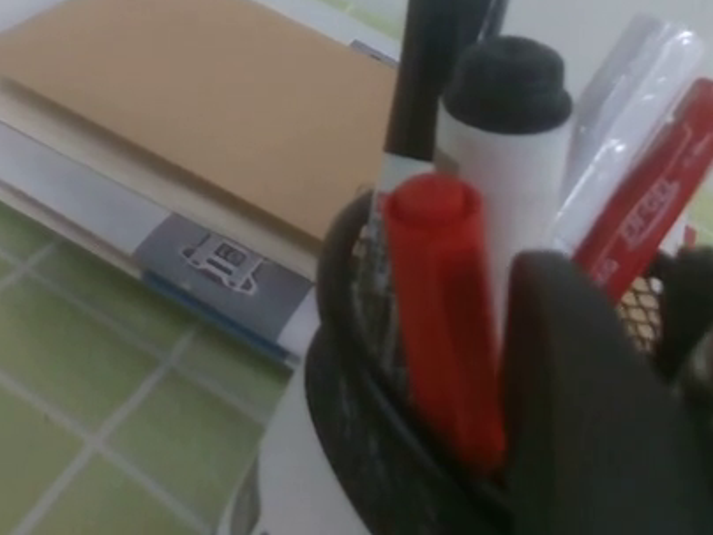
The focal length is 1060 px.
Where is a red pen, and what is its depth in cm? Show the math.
Location: (659, 189)
Edge pixels: (648, 150), (700, 186)
Span in the image = sqrt((700 - 648)^2 + (186 - 150)^2) = 63 px
Physical span ≈ 1.1 cm
Depth = focal length * physical span / span in the image = 1060 * 1.1 / 63 = 18.5 cm
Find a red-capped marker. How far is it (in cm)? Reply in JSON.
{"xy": [438, 308], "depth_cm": 13.0}
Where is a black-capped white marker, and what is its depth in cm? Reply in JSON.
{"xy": [505, 131], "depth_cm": 13.3}
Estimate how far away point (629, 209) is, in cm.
19.2
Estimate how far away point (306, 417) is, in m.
0.172
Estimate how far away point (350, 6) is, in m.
0.514
